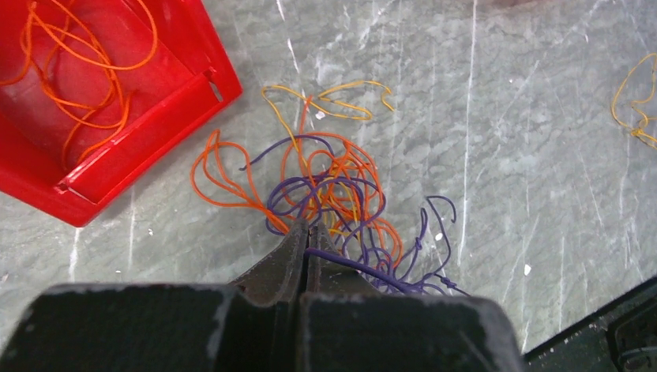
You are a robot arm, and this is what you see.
<question>How far away from the viewer does the surface at x=305, y=39 sit?</question>
<answer>260 mm.</answer>
<question>Which of the surface at x=636, y=283 or the surface at x=65, y=36 is the shorter distance from the camera?</question>
<answer>The surface at x=65, y=36.</answer>
<question>What is the depth value of the surface at x=612, y=184?</question>
<answer>373 mm.</answer>
